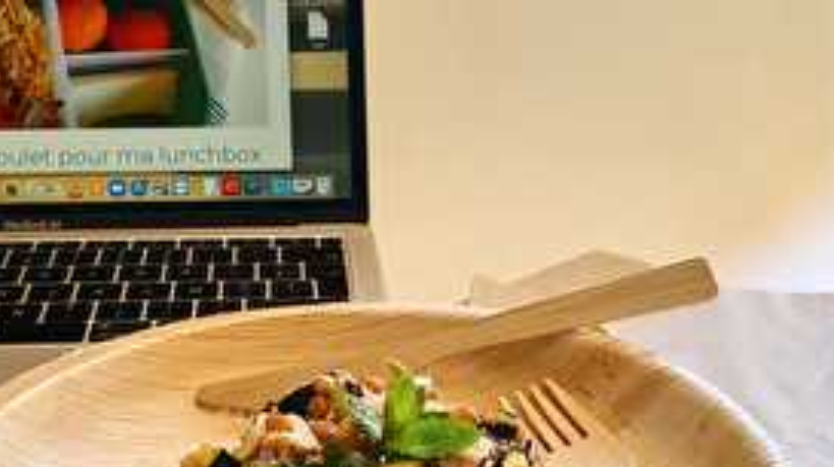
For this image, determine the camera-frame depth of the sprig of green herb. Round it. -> Roughly 68 centimeters
